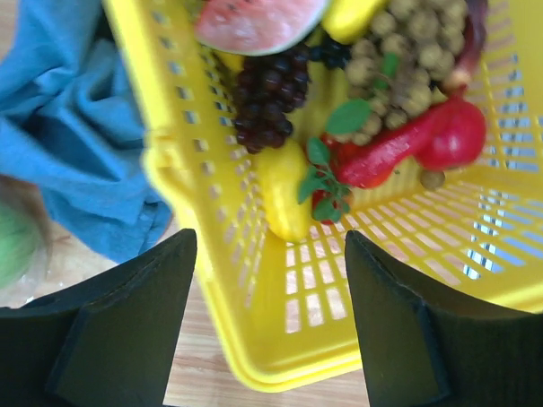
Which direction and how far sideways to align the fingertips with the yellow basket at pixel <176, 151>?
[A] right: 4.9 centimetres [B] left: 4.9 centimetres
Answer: B
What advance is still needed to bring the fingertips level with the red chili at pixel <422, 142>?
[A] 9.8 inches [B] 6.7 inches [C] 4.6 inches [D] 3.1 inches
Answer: B
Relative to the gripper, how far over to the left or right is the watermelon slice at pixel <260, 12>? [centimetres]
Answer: left: 1.3 centimetres
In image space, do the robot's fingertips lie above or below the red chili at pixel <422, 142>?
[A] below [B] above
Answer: A
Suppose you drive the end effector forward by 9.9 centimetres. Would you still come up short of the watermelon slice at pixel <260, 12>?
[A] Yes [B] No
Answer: A
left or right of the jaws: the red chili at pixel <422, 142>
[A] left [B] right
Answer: B
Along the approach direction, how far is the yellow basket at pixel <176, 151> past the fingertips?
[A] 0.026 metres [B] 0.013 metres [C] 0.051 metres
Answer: C
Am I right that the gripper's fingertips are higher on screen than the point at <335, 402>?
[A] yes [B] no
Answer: A
